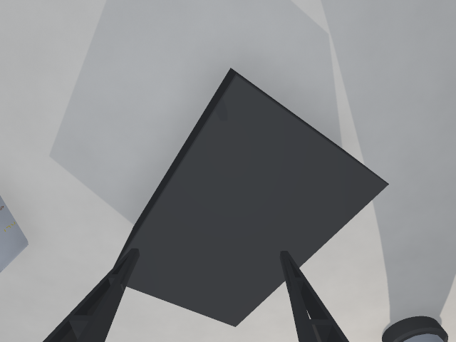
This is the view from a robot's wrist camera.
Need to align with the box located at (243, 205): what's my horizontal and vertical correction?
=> Right: 2.1 centimeters, then up: 0.2 centimeters.
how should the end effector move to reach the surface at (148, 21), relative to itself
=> Left: 5.2 centimeters, then up: 12.5 centimeters, then forward: 11.5 centimeters.
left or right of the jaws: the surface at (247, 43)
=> Right.
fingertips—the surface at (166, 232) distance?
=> 6.1 centimeters.
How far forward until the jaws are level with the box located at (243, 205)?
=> 4.5 centimeters.
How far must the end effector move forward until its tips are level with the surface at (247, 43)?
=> 11.8 centimeters.
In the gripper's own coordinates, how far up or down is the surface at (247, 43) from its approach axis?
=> Up: 11.0 centimeters.
